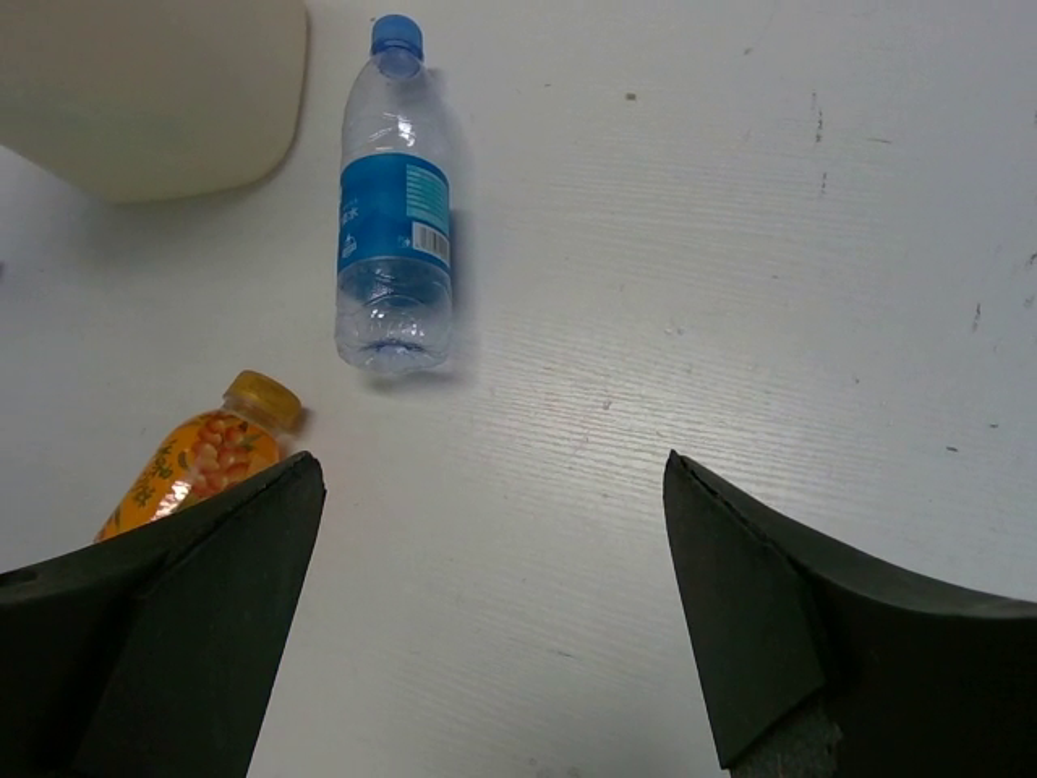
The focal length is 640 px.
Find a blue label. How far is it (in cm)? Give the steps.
Pixel: (394, 211)
Edges: (341, 212), (448, 211)
Size in pixels = √((448 − 341)² + (212 − 211)²) = 107 px
Actual size ≈ 5.8 cm
Depth = focal length × actual size / size in pixels = 640 × 5.8 / 107 = 34.7 cm
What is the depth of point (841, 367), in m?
0.319
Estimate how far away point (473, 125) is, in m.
0.412
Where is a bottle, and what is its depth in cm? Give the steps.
Pixel: (394, 324)
Edges: (342, 195), (448, 195)
Size in pixels = 448 − 342 = 106 px
Actual size ≈ 5.8 cm
Depth = focal length × actual size / size in pixels = 640 × 5.8 / 106 = 35.0 cm
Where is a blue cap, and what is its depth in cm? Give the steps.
Pixel: (394, 31)
Edges: (373, 33), (421, 38)
Size in pixels = √((421 − 373)² + (38 − 33)²) = 48 px
Actual size ≈ 3.0 cm
Depth = focal length × actual size / size in pixels = 640 × 3.0 / 48 = 40.0 cm
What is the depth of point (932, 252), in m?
0.324
